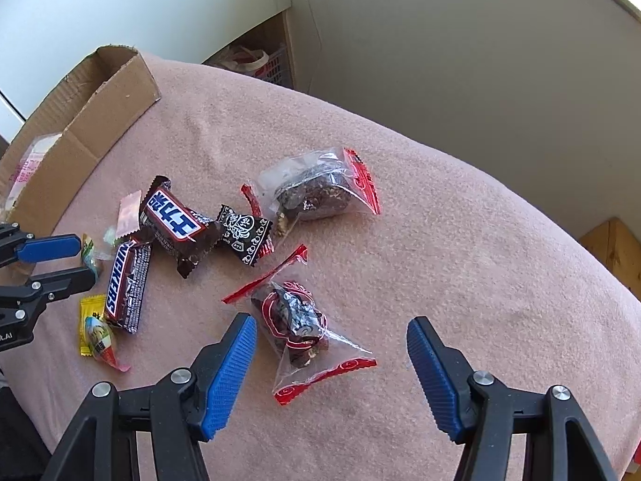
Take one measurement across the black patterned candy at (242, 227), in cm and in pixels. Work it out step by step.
Physical size ≈ 2.5 cm
Opposite edges: (234, 252), (247, 214)
Apparent size = √((247 - 234)² + (252 - 214)²) = 40 px
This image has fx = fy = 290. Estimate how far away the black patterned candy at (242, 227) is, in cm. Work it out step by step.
Distance from the camera = focal length × physical size / apparent size = 290 × 2.5 / 40 = 18.1 cm
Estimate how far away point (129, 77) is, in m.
0.191
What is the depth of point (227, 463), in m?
0.136
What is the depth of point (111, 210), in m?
0.199
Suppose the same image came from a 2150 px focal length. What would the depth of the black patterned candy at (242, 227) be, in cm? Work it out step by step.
Distance from the camera = focal length × physical size / apparent size = 2150 × 2.5 / 40 = 134.4 cm
